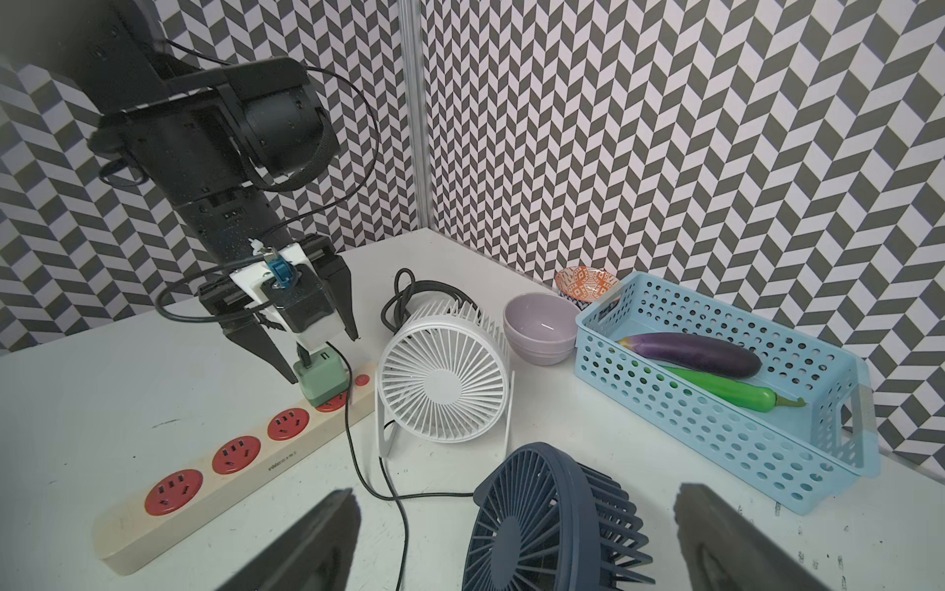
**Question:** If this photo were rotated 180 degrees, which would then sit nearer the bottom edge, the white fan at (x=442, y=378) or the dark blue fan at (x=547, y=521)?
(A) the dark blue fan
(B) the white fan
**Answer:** B

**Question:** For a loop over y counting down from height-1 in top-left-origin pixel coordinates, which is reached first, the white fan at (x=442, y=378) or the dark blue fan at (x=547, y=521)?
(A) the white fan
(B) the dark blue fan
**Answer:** B

